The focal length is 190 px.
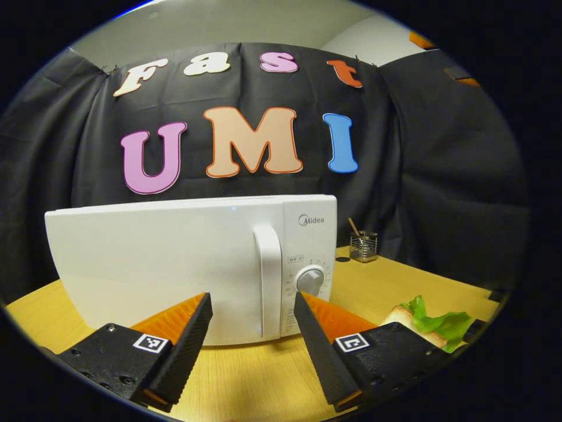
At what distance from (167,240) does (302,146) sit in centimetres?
62.5

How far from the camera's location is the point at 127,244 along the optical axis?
0.141 m

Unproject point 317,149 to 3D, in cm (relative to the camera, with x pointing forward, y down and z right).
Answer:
(68.2, -26.6, 14.6)

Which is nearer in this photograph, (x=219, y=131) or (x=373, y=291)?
(x=373, y=291)

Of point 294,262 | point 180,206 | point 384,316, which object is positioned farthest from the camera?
point 384,316

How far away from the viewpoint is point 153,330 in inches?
2.53

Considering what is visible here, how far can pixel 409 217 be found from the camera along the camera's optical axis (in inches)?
29.66

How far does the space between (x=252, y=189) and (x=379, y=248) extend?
2.173 ft

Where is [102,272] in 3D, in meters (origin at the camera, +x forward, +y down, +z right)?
(0.130, 0.082, -0.203)

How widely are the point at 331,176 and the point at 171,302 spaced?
2.249 ft

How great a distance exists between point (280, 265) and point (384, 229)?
792 millimetres

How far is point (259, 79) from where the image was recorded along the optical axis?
0.616m

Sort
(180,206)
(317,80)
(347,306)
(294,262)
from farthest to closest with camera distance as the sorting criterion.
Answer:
(317,80), (347,306), (294,262), (180,206)

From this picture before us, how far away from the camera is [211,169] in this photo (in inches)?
23.08

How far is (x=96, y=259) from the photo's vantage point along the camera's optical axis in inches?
5.02

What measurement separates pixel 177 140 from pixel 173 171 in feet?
0.433

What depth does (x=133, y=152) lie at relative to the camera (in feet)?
1.734

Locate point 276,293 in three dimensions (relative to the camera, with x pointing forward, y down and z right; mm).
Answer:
(188, 103, -2)

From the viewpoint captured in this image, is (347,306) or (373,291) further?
(373,291)

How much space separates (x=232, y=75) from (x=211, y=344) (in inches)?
38.62

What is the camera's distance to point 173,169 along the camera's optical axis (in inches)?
22.25

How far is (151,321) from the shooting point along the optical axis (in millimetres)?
73

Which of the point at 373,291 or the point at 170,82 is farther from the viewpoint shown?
the point at 170,82
